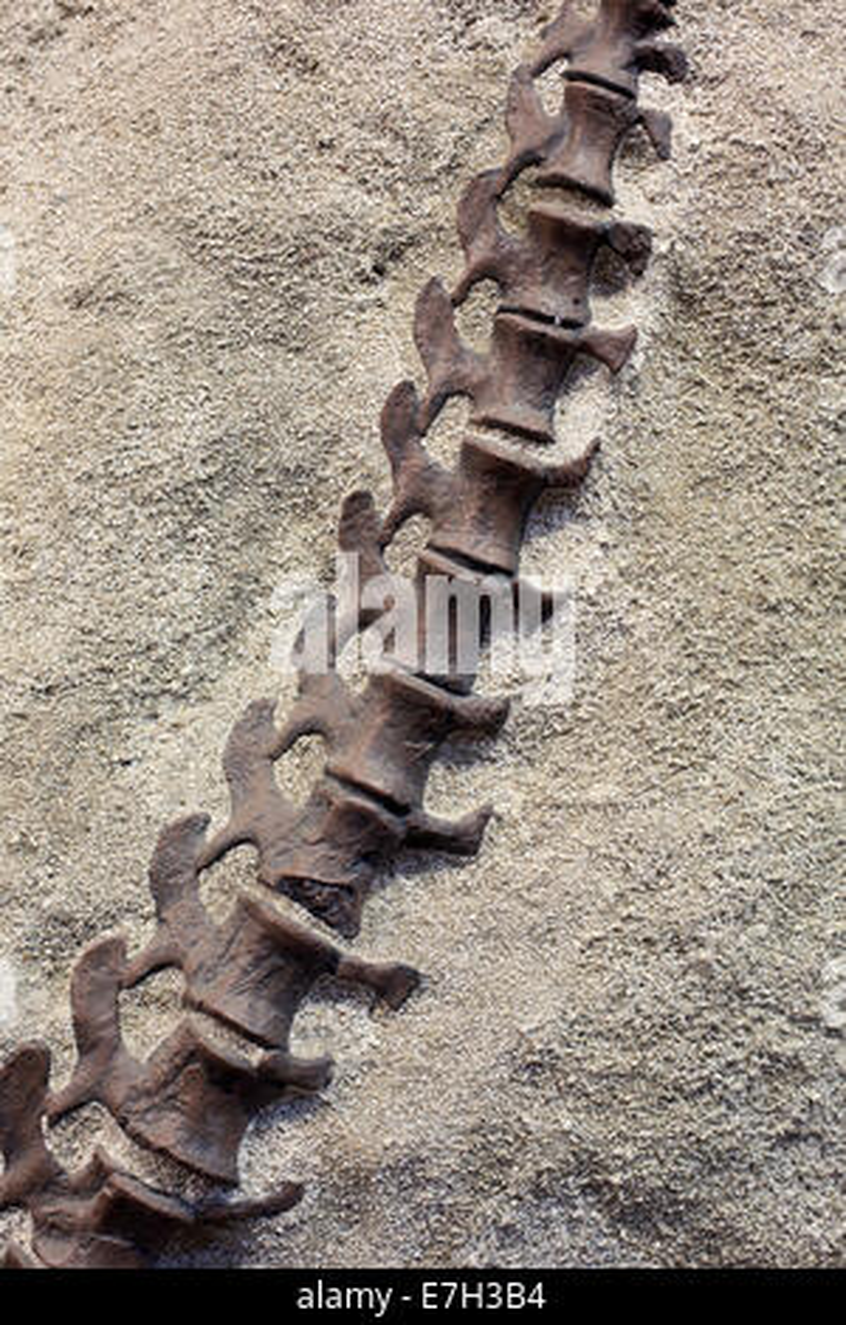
(1) i need the depth for the brown fossilized bone near (509, 365)
(Unit: feet) Round it.
Solution: Approximately 5 feet
